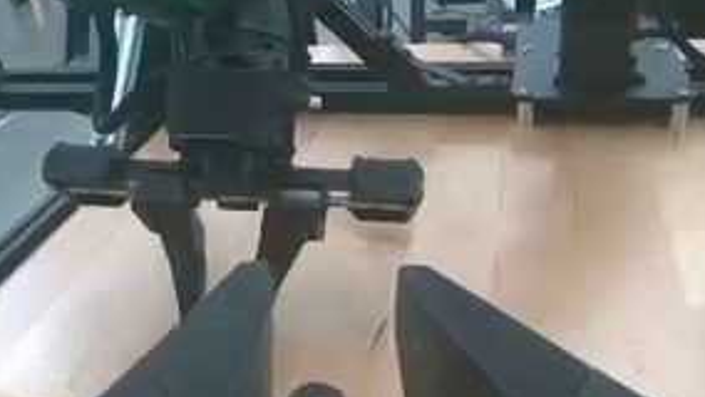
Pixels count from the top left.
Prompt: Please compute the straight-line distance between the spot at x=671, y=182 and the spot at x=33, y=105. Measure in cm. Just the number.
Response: 54.2

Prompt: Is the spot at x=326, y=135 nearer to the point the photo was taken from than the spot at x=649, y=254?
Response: no

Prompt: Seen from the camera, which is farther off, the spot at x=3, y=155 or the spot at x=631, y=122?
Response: spot at x=3, y=155

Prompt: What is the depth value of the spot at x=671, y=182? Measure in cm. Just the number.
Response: 53.2

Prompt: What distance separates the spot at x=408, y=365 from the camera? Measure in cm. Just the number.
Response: 10.4

